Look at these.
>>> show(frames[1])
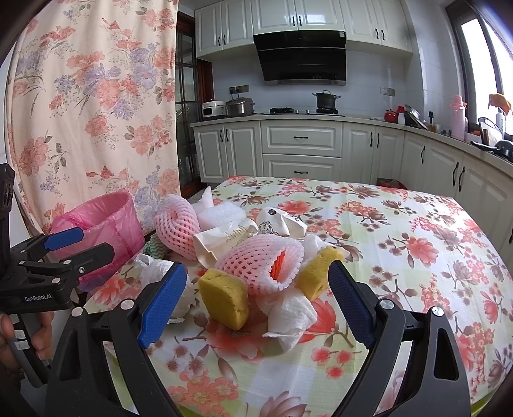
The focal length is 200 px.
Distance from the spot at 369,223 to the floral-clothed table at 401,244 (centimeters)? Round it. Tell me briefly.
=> Straight line: 8 cm.
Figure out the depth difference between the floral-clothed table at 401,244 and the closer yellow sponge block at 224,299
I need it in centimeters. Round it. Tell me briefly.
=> 12 cm more distance.
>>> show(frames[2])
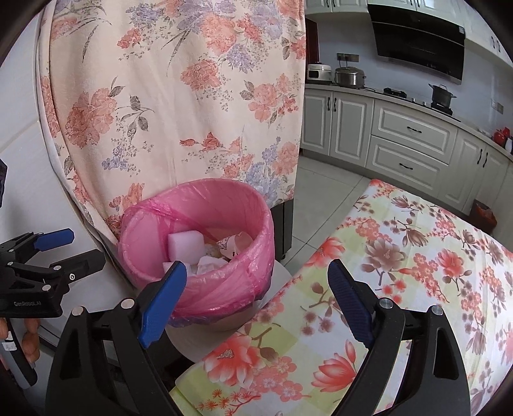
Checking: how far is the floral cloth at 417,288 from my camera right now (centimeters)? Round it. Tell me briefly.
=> The depth is 22 cm.
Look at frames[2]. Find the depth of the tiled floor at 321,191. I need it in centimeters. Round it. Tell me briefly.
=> It's about 151 cm away.
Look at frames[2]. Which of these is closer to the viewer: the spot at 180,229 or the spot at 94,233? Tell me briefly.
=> Going with the spot at 94,233.
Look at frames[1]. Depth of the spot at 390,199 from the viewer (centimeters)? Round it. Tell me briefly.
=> Approximately 45 cm.
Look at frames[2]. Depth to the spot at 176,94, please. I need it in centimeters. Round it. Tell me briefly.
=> Its depth is about 32 cm.
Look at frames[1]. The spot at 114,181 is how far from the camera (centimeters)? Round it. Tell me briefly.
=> 51 cm, roughly.
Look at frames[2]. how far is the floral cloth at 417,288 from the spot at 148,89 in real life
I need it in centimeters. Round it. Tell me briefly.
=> Around 58 cm.
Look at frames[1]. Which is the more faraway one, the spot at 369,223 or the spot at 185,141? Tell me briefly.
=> The more distant is the spot at 185,141.
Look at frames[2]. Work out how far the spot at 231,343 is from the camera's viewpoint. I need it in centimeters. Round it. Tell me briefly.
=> About 21 cm.
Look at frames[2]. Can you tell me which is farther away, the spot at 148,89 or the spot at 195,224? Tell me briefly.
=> That's the spot at 195,224.
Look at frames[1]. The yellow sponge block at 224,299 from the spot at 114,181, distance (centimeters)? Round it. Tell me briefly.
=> It's about 57 cm.
